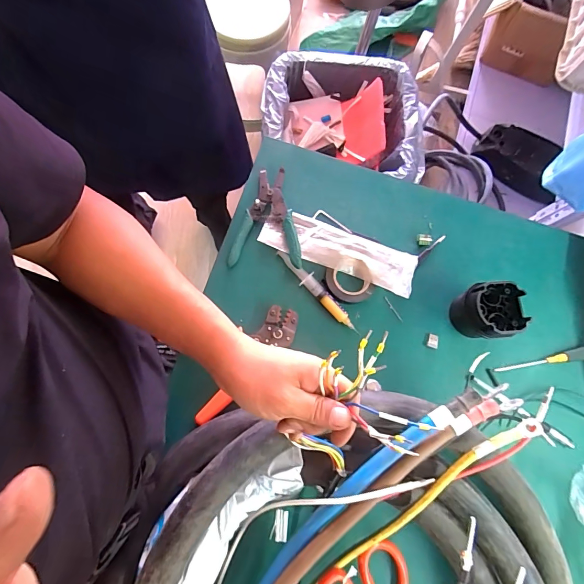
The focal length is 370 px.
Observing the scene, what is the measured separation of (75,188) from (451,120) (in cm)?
175.8

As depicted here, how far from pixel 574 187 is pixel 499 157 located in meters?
0.99

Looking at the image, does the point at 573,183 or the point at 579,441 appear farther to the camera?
the point at 573,183

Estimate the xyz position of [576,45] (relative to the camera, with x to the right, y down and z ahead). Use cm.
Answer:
(60.0, -52.6, 81.4)

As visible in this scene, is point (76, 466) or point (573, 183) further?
point (573, 183)

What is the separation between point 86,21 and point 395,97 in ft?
2.98

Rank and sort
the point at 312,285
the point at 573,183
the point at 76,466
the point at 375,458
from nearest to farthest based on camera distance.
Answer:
the point at 76,466 → the point at 375,458 → the point at 312,285 → the point at 573,183

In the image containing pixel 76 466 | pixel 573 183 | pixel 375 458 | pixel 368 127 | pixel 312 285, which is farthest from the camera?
pixel 368 127

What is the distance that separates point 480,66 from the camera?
1.80 m

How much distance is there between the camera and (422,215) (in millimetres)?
584

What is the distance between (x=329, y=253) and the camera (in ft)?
1.76

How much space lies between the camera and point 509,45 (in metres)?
1.58

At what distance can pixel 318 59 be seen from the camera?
41.73 inches

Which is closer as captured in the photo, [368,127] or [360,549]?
[360,549]

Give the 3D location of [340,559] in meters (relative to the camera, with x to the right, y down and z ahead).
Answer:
(0.052, 0.300, 0.441)

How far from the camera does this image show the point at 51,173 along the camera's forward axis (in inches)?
10.00

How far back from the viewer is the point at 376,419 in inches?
17.25

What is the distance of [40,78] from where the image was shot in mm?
443

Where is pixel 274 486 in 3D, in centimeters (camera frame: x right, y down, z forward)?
(-2.1, 21.3, 42.1)

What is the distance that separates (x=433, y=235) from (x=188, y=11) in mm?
460

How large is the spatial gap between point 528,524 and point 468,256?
339 millimetres

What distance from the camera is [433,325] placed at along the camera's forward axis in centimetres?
55.4

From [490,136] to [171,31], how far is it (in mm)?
1355
